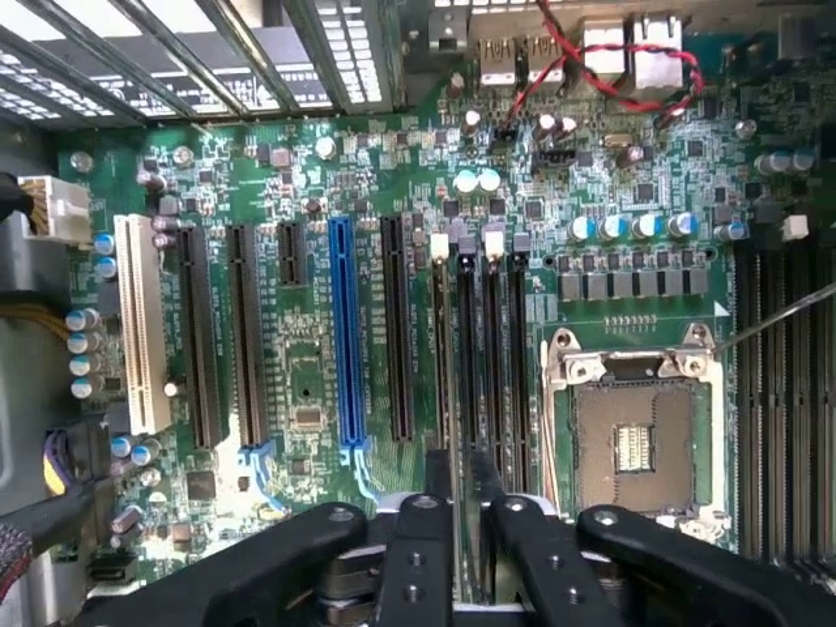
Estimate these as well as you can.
Depth of the ram at (444, 379) from the viewer?
21.0 cm
Say how far the bare CPU socket at (636, 431) is from the blue socket at (344, 332).
12.7 cm
Kindly provide the distance between the ram at (444, 379) and the white socket at (137, 327).
12.1 cm
